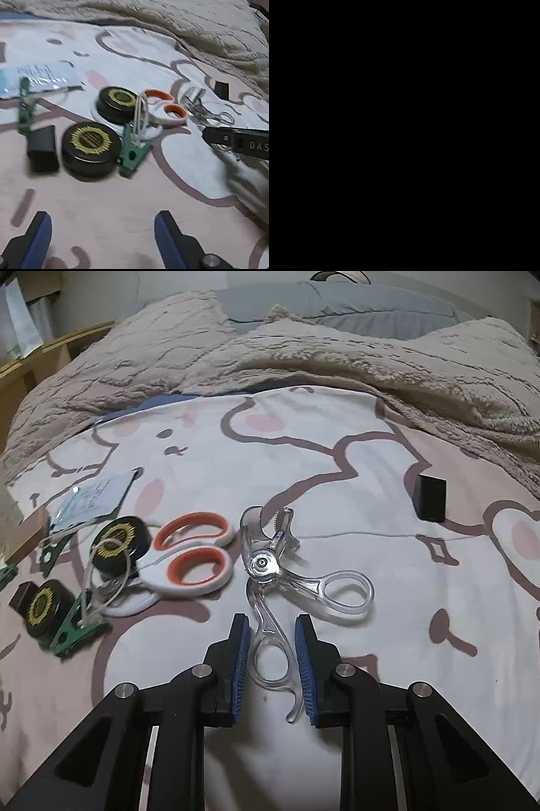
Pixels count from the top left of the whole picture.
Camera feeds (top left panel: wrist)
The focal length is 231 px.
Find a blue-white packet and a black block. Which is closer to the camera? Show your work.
Blue-white packet: pixel (38, 78), depth ≈ 24.1 cm
Black block: pixel (43, 151), depth ≈ 15.8 cm
Compare the depths: 15.8 < 24.1
Answer: black block
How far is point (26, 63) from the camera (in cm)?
27.8
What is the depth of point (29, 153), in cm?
15.8
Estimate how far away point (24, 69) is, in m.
0.251
